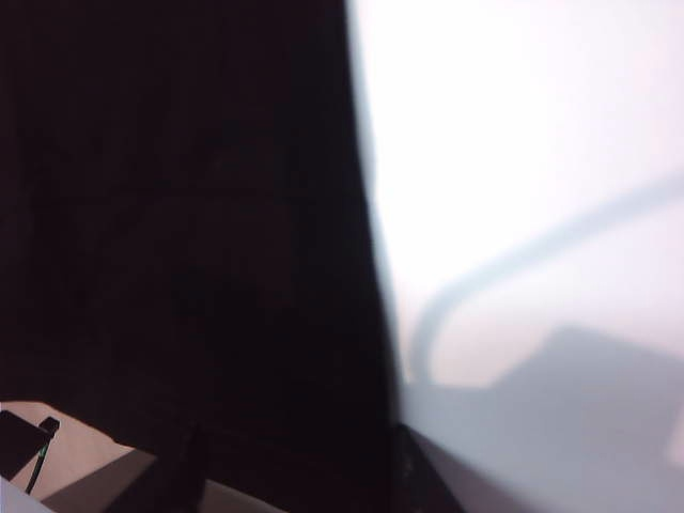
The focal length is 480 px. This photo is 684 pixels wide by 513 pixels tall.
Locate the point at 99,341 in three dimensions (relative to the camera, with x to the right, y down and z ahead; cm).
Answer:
(-9.5, 3.3, 18.7)

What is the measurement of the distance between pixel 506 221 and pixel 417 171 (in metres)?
0.018

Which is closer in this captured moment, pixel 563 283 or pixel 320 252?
pixel 563 283

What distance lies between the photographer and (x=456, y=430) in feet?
0.336

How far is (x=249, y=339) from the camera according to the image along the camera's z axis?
0.143 meters

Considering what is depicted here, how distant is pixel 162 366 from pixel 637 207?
0.151 m

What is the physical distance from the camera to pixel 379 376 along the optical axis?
122 millimetres

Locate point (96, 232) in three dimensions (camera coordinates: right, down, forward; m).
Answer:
(-0.086, -0.008, 0.168)

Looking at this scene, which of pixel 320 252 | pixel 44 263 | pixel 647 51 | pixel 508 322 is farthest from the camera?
pixel 44 263

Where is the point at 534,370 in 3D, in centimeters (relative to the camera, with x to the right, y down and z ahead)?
(3.4, 2.1, 9.0)

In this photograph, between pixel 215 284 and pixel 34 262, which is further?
pixel 34 262

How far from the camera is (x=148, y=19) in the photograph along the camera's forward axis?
0.365ft

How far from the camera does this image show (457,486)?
0.106 metres

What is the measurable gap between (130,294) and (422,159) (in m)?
0.121

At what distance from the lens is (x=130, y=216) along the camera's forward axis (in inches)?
6.15

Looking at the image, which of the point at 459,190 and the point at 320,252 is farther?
the point at 320,252

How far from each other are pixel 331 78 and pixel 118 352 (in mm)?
141

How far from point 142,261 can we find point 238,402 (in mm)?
55

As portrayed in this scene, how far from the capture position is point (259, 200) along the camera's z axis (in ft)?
0.408

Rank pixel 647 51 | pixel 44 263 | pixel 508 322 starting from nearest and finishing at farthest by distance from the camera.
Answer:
pixel 647 51, pixel 508 322, pixel 44 263

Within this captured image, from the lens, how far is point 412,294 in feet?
0.322

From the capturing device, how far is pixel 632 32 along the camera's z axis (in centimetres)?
6.8
